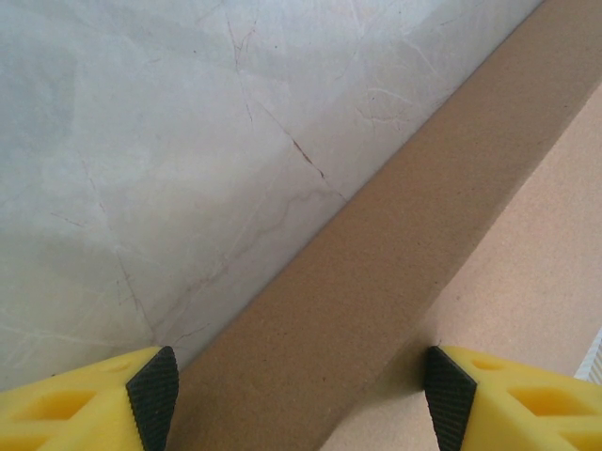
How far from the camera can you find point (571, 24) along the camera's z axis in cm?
14.5

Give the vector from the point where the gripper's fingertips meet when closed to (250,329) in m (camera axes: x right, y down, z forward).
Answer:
(-0.014, -0.005, 0.015)

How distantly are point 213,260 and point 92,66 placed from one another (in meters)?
0.055

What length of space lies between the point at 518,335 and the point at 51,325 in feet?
0.478

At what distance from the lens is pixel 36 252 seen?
0.077m

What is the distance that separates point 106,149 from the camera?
0.080m

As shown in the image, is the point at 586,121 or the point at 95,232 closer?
the point at 95,232

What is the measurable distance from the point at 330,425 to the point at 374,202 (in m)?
0.071

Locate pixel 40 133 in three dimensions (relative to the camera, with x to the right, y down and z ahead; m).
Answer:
(-0.050, -0.018, 0.072)

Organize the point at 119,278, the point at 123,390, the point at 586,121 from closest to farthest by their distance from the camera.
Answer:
the point at 123,390 < the point at 119,278 < the point at 586,121

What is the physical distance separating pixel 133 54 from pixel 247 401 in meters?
0.084

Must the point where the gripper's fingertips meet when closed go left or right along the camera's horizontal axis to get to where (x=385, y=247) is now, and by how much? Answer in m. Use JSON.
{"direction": "right", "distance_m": 0.025}

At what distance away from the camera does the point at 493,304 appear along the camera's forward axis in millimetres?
112

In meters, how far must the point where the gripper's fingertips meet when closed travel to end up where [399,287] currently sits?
0.032

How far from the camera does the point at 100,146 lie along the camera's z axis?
79 millimetres

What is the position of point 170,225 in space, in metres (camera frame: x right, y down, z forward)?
(-0.032, 0.000, 0.093)

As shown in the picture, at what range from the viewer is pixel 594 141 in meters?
0.121

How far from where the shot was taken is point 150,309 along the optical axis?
9.6 centimetres

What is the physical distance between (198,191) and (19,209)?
0.038 metres

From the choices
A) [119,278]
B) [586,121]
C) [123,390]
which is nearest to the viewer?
[123,390]

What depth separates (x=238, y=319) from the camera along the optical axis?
4.41 inches

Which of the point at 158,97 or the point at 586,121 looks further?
the point at 586,121

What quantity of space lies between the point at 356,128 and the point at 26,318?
10.5 centimetres

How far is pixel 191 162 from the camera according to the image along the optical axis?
92mm

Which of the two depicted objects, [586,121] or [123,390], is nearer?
[123,390]

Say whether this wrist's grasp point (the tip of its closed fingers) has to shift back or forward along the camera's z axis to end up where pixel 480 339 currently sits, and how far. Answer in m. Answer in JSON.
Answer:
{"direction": "forward", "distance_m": 0.021}

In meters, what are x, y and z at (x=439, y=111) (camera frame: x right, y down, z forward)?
(0.056, -0.045, 0.144)
